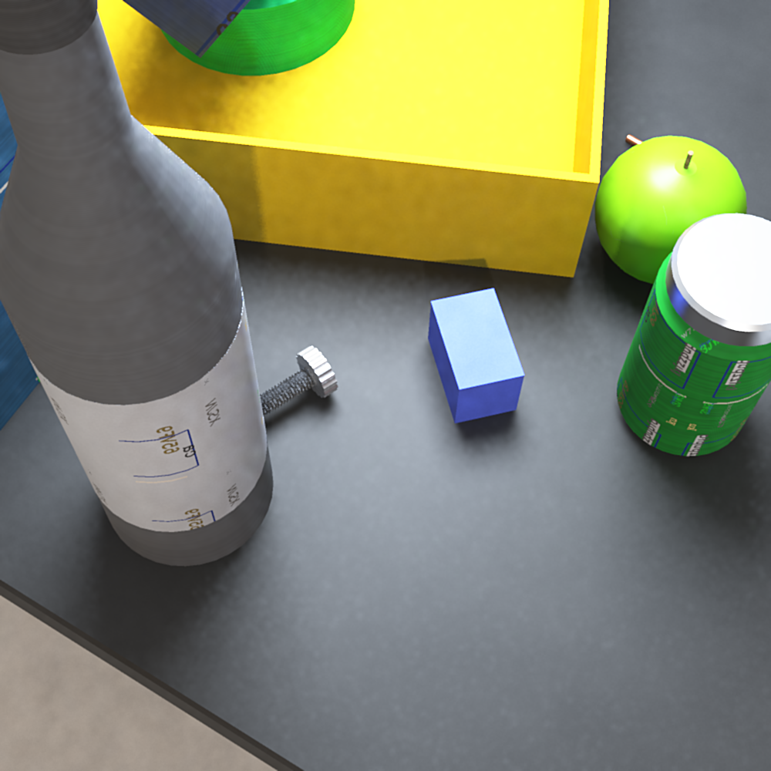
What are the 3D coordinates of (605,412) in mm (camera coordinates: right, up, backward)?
(104, -13, -559)

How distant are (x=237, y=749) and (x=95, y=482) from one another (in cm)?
78.8

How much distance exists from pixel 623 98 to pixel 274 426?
27.4cm

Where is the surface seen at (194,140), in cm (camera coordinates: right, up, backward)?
(-8.7, 11.2, -54.1)

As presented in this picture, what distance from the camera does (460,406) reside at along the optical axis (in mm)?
542

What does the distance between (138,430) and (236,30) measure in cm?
29.9

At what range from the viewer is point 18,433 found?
1.804 feet

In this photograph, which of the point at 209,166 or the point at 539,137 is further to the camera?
the point at 539,137

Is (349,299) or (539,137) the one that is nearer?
(349,299)

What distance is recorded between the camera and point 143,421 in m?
0.399

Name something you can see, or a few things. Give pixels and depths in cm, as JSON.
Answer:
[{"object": "jar", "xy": [702, 338], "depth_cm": 46.7}]

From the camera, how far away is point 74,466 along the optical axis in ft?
1.778

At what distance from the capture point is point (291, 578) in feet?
1.698

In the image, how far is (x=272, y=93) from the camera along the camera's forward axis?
64.8 centimetres

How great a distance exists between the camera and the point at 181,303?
0.358 metres

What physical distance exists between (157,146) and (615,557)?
0.285 meters

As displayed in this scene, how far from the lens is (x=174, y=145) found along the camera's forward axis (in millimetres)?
546

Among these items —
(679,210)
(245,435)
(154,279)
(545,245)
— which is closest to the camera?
(154,279)
